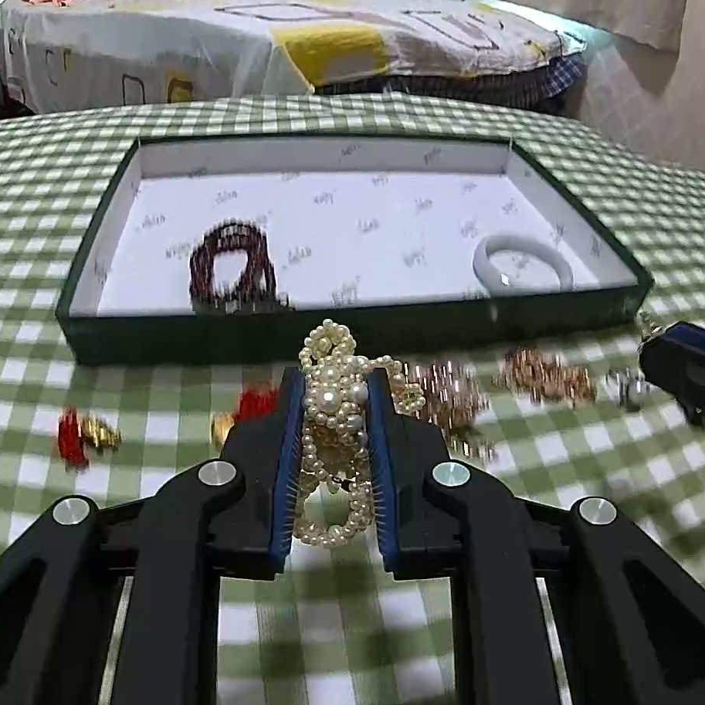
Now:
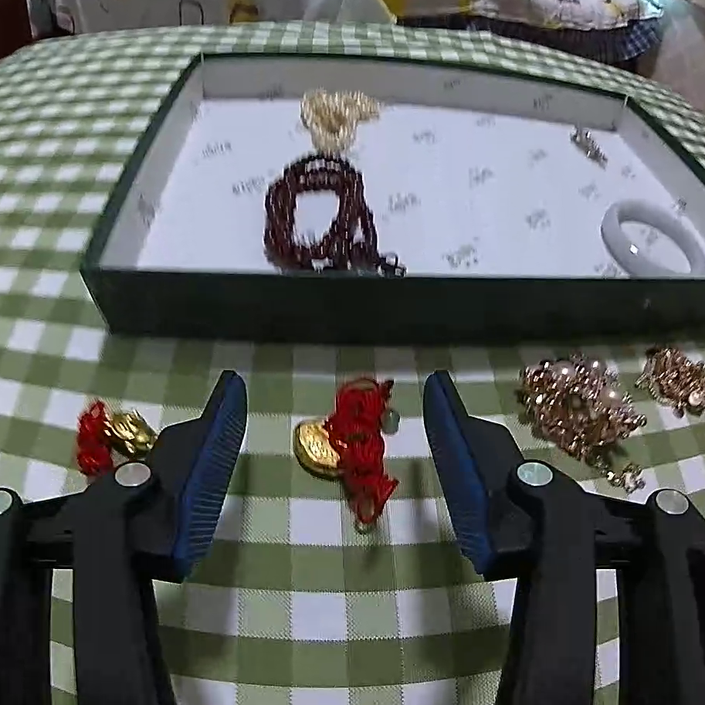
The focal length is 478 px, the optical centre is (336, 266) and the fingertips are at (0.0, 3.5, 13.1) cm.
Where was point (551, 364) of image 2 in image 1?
[409, 366]
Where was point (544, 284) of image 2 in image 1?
[408, 308]
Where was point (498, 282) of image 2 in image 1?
[370, 309]
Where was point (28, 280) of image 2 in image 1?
[11, 330]
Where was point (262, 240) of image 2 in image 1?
[187, 292]
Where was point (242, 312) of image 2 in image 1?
[174, 343]
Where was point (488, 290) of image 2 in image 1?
[362, 316]
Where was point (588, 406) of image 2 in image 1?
[437, 397]
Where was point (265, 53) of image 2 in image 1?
[193, 136]
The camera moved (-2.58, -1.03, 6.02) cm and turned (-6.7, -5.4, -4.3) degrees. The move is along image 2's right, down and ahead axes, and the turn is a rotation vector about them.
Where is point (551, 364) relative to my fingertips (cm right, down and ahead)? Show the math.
In image 1: (409, 366)
Lens distortion: too large to triangulate
Depth ≈ 15.7 cm
Right of the camera ≈ 7.7 cm
Down from the camera ≈ 3.5 cm
From the fingertips = (right, down, depth) − fingertips = (7.7, 3.5, 15.7) − (0.0, 3.5, 13.1) = (7.7, 0.0, 2.6) cm
Between the fingers? no
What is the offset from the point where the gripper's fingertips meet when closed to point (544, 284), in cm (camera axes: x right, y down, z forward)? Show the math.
In image 1: (408, 308)
Lens distortion: too large to triangulate
Depth ≈ 14.9 cm
Right of the camera ≈ 6.9 cm
Down from the camera ≈ 0.6 cm
From the fingertips = (right, down, depth) − fingertips = (6.9, 0.6, 14.9) − (0.0, 3.5, 13.1) = (6.9, -2.9, 1.8) cm
Between the fingers? no
